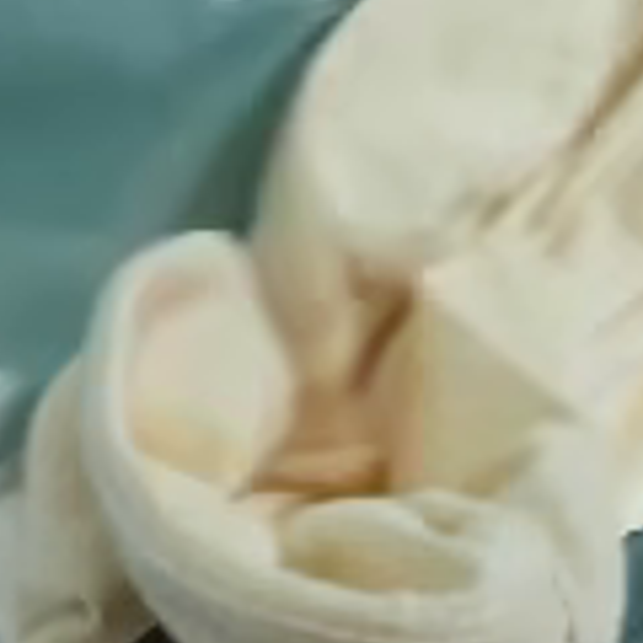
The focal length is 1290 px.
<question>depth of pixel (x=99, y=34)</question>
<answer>231 mm</answer>
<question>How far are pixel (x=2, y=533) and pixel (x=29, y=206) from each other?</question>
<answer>58 mm</answer>
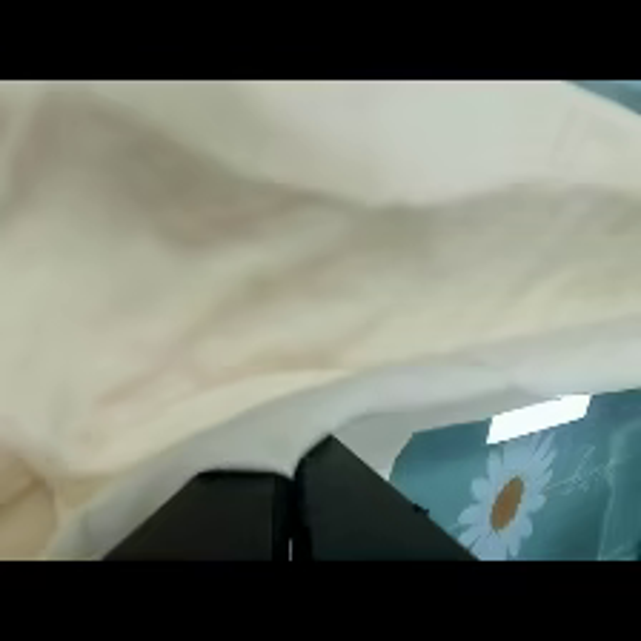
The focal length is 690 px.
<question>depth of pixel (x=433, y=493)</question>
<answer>397 mm</answer>
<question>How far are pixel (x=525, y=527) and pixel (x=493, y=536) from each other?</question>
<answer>41 mm</answer>
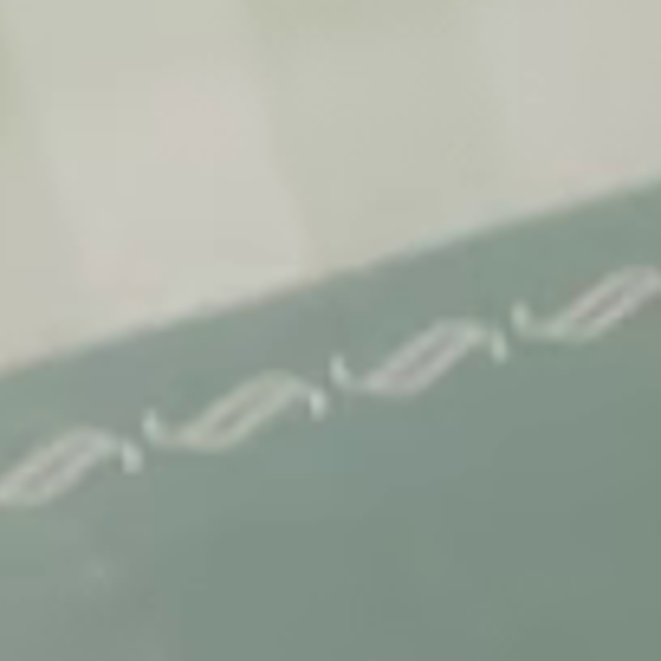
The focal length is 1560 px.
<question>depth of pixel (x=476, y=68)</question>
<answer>283 mm</answer>
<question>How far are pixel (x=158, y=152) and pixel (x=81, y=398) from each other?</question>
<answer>45 mm</answer>
